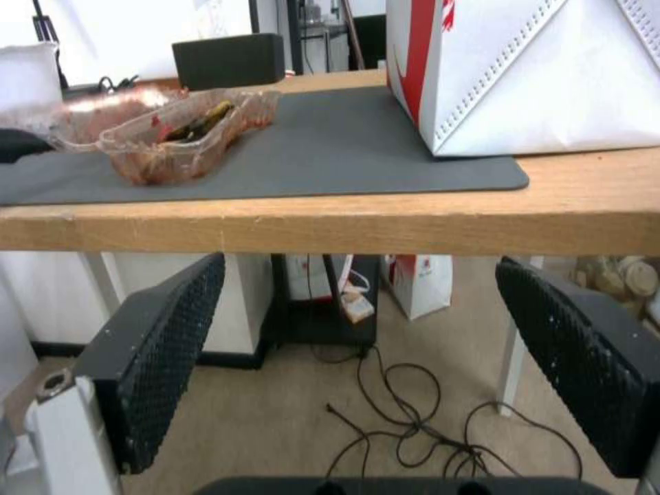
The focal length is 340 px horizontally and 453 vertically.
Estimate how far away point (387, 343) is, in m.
1.27
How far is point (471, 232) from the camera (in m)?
0.20
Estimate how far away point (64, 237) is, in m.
0.26
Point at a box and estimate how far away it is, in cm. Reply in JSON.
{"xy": [420, 279], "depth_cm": 132.3}
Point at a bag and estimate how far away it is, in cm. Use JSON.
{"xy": [512, 76], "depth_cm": 23.7}
